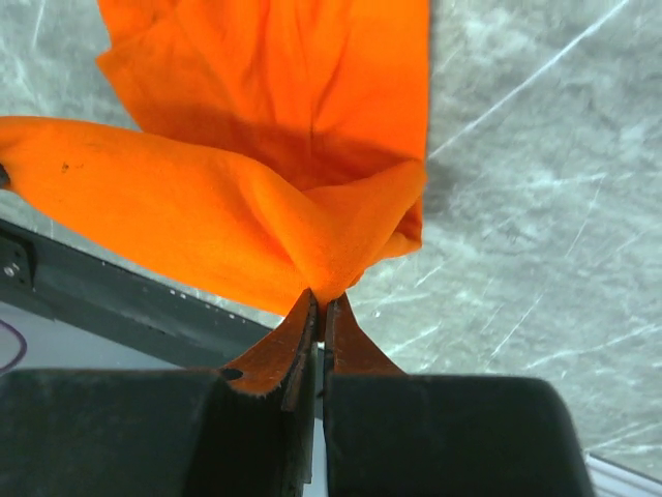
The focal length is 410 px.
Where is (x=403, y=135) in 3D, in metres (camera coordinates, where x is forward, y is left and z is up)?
(0.265, -0.042, 0.073)

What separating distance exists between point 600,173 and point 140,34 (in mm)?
311

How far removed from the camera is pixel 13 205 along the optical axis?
38.0 cm

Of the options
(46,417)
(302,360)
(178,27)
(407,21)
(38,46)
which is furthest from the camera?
(38,46)

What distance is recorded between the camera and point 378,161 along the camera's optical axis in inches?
10.91

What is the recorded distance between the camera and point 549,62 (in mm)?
233

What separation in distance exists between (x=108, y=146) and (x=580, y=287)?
330 mm

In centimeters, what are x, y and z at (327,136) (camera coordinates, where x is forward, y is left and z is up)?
(27.3, 0.8, 7.4)

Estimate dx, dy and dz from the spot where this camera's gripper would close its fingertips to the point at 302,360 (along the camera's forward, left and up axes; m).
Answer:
(-0.065, 0.002, -0.005)

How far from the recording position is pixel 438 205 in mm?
298

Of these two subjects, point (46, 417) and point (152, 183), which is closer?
point (46, 417)

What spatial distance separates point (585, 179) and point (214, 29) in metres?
0.26

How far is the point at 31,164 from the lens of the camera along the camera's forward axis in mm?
179

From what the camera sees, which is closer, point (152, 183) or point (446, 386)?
point (446, 386)

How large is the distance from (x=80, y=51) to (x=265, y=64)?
0.14m

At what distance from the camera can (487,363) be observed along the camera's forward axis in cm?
38.4

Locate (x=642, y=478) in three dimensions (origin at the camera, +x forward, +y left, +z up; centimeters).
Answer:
(44.2, -33.4, -25.5)

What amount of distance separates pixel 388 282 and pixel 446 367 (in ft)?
0.39

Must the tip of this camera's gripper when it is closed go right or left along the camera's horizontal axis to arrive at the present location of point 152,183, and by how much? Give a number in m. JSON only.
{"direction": "left", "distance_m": 0.069}

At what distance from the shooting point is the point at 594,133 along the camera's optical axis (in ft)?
0.82

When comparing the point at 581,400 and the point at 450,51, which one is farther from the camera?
the point at 581,400

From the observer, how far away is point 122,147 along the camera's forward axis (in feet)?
0.55

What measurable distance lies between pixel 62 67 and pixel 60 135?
0.537 feet

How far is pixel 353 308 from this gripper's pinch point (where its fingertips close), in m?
0.23

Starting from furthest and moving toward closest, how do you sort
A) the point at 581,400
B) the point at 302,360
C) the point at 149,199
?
the point at 581,400, the point at 149,199, the point at 302,360

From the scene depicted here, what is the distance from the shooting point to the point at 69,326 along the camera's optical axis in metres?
0.49

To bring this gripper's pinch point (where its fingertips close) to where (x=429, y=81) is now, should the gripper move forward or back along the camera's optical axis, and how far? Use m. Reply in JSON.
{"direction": "forward", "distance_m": 0.101}
